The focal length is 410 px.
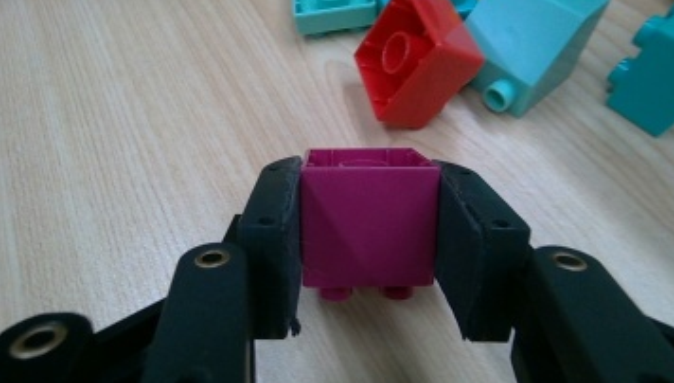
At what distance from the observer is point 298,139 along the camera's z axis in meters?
0.143

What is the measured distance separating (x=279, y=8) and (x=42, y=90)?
0.106 meters

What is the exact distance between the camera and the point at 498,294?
74 millimetres

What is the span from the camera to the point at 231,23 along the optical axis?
17.7 centimetres

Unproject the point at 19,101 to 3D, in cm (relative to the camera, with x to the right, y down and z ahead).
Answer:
(-13.2, -3.7, 16.7)

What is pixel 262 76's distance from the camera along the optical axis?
0.160 m

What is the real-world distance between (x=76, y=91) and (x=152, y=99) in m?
0.036

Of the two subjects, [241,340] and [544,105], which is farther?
[544,105]

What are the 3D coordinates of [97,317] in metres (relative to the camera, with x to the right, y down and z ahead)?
(-0.070, 0.037, 0.119)

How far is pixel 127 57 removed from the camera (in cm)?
17.4

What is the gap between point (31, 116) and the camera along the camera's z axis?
163 millimetres

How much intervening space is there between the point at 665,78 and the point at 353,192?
9.9cm

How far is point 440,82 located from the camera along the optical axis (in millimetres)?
121

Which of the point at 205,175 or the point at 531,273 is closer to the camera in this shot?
the point at 531,273

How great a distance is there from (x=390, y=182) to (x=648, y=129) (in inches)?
3.81

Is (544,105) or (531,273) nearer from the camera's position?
(531,273)

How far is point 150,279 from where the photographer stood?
123 millimetres

